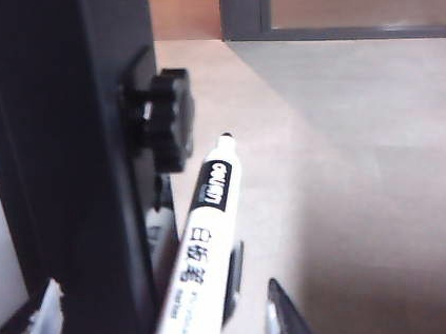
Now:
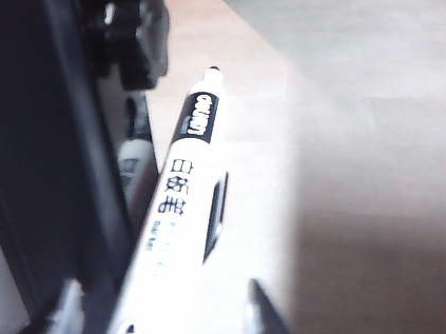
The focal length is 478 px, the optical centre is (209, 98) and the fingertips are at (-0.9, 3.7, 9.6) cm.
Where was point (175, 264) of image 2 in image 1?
[197, 332]
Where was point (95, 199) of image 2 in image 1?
[128, 268]
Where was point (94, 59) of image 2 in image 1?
[132, 144]
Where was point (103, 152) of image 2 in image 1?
[135, 224]
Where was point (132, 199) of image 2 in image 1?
[156, 266]
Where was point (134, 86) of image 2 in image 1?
[165, 170]
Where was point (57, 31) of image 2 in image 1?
[106, 125]
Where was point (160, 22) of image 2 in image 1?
[189, 116]
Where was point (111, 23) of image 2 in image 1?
[149, 119]
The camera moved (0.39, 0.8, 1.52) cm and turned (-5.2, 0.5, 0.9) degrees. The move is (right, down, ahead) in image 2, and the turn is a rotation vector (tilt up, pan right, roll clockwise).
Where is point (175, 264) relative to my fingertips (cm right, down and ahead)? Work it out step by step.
Match in image 1: (197, 332)
Lens distortion: small
With the camera's turn undone = (197, 332) rotated by (5.2, -0.5, -0.9) degrees = (197, 281)
Shift in x = 197 − 175 = 22 px
Pixels from centre = 197 − 209 = -12 px
Depth = (focal length × move right − pixels from centre × move ahead) / shift = (478 × 0.39 − (-12) × 1.52) / 22 = (186.42 − (-18.24)) / 22 = 204.66 / 22 = 9.3 cm
Right of the camera = (x − centre x) × depth / focal length = (175 − 209) × 9.3 / 478 = -0.7 cm
Down from the camera = (y − centre y) × depth / focal length = (264 − 98) × 9.3 / 478 = 3.2 cm
Offset = (right, down, depth) − fingertips = (-0.7, 3.2, 9.3) − (-0.9, 3.7, 9.6) = (0.2, -0.5, -0.3) cm
Is that point where the fingertips would close? yes
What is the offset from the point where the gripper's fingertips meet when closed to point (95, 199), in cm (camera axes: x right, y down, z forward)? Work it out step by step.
Match in image 1: (128, 268)
Lens distortion: small
With the camera's turn undone = (128, 268) rotated by (5.2, -0.5, -0.9) degrees = (128, 222)
Shift in x = 128 − 95 = 33 px
Pixels from centre = 128 − 209 = -81 px
Depth = (focal length × move right − pixels from centre × move ahead) / shift = (478 × 0.39 − (-81) × 1.52) / 33 = (186.42 − (-123.12)) / 33 = 309.54 / 33 = 9.4 cm
Right of the camera = (x − centre x) × depth / focal length = (95 − 209) × 9.4 / 478 = -2.2 cm
Down from the camera = (y − centre y) × depth / focal length = (199 − 98) × 9.4 / 478 = 2.0 cm
Offset = (right, down, depth) − fingertips = (-2.2, 2.0, 9.4) − (-0.9, 3.7, 9.6) = (-1.3, -1.7, -0.2) cm
Is that point where the fingertips would close? maybe
